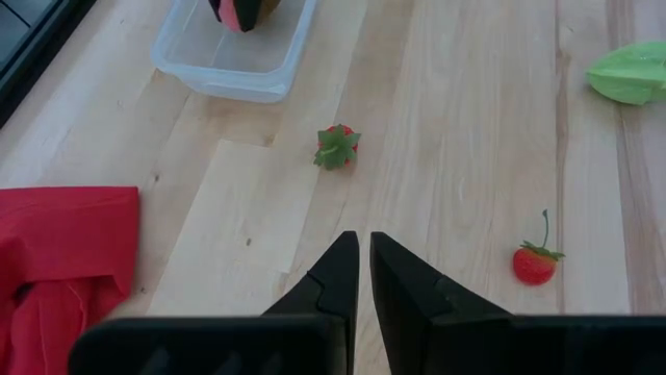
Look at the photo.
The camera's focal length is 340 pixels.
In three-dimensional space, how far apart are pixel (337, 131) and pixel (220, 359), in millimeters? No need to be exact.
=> 224 millimeters
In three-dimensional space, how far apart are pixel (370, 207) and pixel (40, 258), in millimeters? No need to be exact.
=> 223 millimeters
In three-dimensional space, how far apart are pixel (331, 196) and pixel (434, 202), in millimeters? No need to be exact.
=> 81 millimeters
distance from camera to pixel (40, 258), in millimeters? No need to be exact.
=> 211 millimeters
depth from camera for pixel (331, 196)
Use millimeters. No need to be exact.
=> 268 millimeters
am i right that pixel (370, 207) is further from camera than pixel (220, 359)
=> yep
